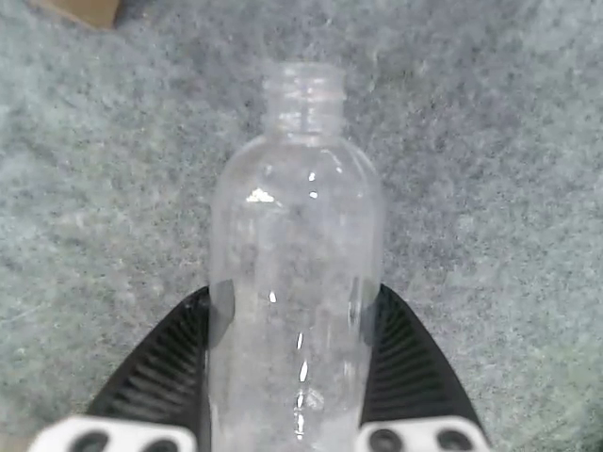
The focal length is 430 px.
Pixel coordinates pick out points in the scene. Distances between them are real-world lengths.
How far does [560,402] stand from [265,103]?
0.683 feet

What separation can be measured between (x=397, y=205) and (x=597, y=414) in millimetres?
168

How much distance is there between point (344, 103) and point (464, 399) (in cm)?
11.1

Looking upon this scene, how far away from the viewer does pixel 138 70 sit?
0.490 ft

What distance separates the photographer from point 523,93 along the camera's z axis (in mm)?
172

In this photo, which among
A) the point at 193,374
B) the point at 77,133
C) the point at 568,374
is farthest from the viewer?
the point at 568,374

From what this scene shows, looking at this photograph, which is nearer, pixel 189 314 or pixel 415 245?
pixel 189 314

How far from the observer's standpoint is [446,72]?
0.165 m

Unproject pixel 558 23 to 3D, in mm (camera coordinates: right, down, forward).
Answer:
(101, -78, 166)

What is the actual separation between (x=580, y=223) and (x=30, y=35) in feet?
0.751

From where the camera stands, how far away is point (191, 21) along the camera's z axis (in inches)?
5.81

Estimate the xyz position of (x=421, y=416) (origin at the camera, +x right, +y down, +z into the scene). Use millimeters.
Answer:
(24, 38, 83)

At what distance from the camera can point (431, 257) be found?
185mm

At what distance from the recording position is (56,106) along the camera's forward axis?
0.148m

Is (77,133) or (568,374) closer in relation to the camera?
(77,133)

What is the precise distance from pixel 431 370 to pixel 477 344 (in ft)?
0.399

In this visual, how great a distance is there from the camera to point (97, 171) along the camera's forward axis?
0.156 m

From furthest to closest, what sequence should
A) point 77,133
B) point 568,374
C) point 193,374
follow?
point 568,374 → point 77,133 → point 193,374

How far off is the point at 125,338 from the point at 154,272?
3.1 cm

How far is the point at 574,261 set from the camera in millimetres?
197

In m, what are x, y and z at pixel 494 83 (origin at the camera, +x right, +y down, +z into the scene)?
(0.077, -0.055, 0.169)

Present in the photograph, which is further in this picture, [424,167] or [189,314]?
[424,167]

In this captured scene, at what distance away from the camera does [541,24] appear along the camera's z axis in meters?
0.165
